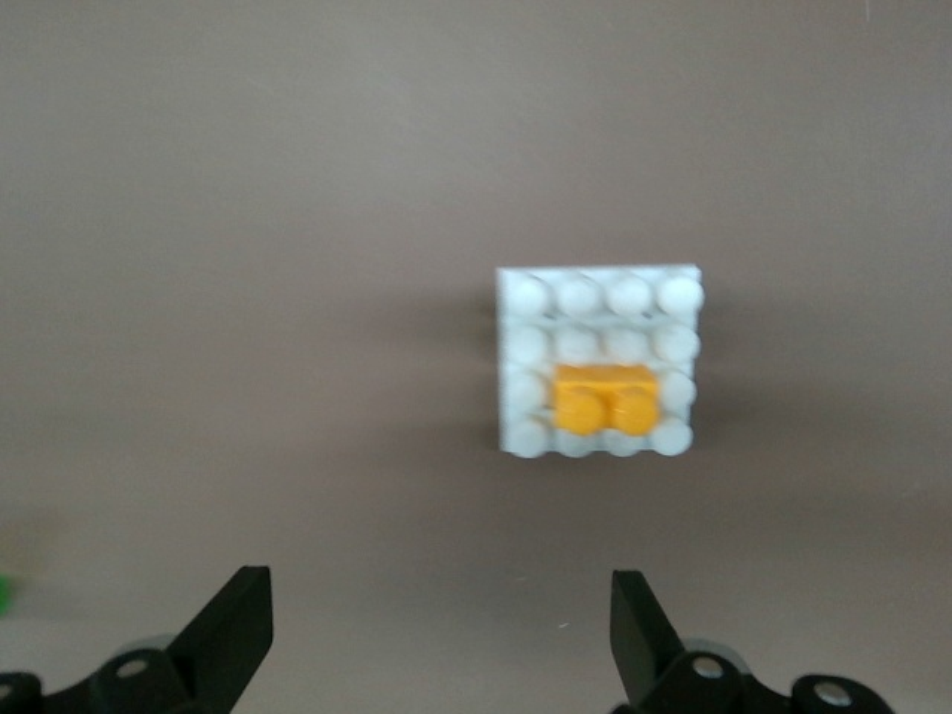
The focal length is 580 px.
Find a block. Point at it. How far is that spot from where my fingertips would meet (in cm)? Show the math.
Where the fingertips would meet: at (444, 581), depth: about 16.4 cm
Block: at (606, 400), depth: about 35.6 cm
Ahead = object depth - fingertip depth = 35.6 - 16.4 = 19.2 cm
Right of the fingertips: about 8.8 cm
Down from the fingertips: about -3.9 cm
Distance = sqrt(ahead^2 + right^2 + down^2) = sqrt(19.2^2 + 8.8^2 + (-3.9)^2) = 21.5 cm
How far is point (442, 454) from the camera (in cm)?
41.7
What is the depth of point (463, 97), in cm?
35.2
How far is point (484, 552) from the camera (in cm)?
44.0
